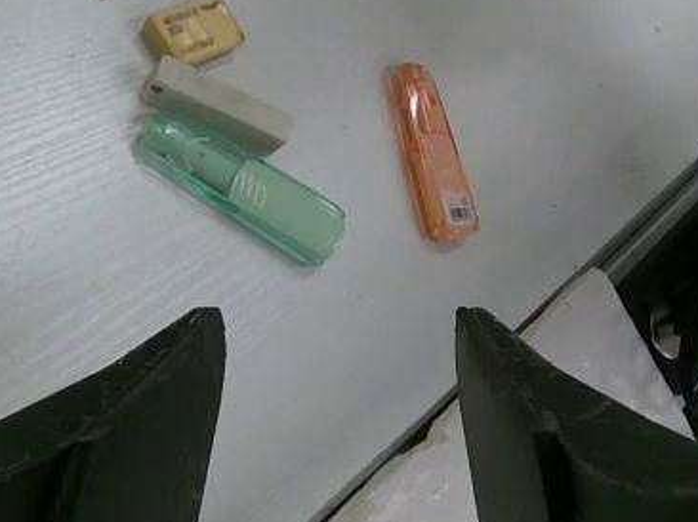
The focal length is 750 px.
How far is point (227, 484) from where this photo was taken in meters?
0.262

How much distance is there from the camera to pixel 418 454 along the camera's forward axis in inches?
12.07

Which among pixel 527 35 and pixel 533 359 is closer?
pixel 533 359

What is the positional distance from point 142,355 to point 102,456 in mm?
33

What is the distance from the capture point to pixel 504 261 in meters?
0.360

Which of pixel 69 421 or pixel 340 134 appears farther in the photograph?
pixel 340 134

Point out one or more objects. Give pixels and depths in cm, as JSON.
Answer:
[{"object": "green marker", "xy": [241, 189], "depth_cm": 27.8}]

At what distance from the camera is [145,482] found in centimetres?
10.0

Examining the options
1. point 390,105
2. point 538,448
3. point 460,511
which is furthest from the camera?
point 390,105

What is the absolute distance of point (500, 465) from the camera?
0.101 metres

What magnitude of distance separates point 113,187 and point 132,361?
0.165 m

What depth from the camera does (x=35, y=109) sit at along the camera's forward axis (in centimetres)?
25.5

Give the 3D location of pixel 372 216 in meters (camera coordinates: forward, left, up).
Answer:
(0.323, -0.010, 0.019)

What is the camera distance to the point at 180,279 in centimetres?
27.0

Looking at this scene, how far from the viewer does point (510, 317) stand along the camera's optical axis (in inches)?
13.91

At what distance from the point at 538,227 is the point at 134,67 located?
21.1cm

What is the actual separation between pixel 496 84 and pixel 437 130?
0.225 feet

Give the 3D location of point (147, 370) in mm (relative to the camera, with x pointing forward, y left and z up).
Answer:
(108, 29, -16)
